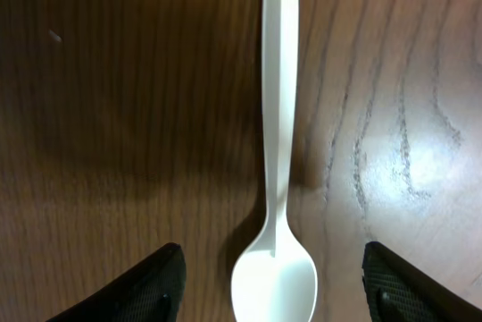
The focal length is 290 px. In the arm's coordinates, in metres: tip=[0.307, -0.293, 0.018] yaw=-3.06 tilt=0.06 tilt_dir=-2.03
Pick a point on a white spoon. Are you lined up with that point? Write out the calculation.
White spoon: at (274, 275)
Going straight down, the gripper lands at: (266, 225)
Offset right in the image ~ 0.003 m
Offset up in the image ~ -0.026 m
Image right, in the arm's axes = (cos(yaw), sin(yaw)) = (cos(-3.06), sin(-3.06)) = (-0.997, -0.082)
Image up, in the arm's axes = (-sin(yaw), cos(yaw)) = (0.082, -0.997)
Move = offset right * image right + offset up * image up = 0.003 * (-0.997, -0.082) + (-0.026) * (0.082, -0.997) = (-0.005, 0.026) m
Goal = tip + move = (0.307, -0.293) + (-0.005, 0.026) = (0.302, -0.267) m
Distance to move = sqrt((-0.005)**2 + 0.026**2) = 0.026 m
Lined up (within 0.02 m)? 0.026 >= 0.02, so no
